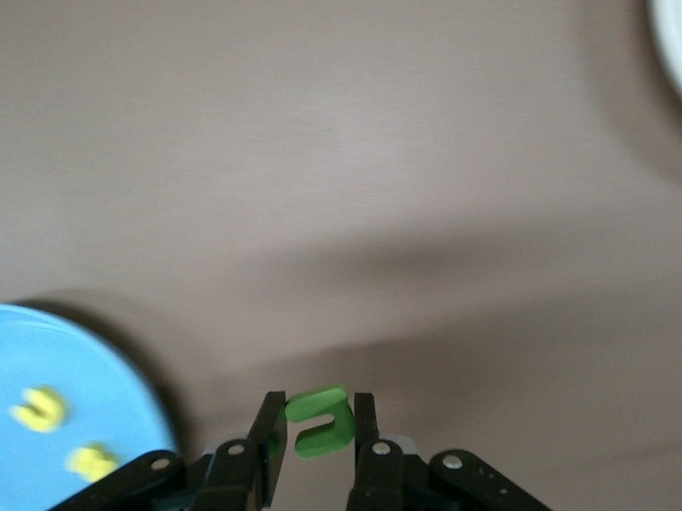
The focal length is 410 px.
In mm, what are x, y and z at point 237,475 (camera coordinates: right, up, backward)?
(-27, -54, -102)

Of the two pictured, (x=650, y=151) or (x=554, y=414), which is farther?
(x=554, y=414)

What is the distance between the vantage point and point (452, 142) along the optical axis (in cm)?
22.3

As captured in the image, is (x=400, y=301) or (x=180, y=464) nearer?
(x=180, y=464)

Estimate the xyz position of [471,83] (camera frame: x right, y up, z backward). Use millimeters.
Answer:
(67, 94, -217)

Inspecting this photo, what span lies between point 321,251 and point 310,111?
7.7cm

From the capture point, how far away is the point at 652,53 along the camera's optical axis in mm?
210

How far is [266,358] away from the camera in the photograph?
24.6 cm

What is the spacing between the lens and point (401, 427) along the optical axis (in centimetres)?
24.7

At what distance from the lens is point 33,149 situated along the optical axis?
0.777 feet

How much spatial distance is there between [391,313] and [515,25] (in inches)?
6.56

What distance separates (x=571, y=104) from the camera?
216 millimetres

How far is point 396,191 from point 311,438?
135 millimetres

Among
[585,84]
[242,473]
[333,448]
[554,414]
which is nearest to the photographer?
[242,473]

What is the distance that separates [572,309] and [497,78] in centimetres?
13.4

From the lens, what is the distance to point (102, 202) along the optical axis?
239mm

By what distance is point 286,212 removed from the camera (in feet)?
0.766

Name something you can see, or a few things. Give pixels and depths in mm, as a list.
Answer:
- blue plate (75, 363): 247 mm
- green arch-shaped letter (342, 426): 153 mm
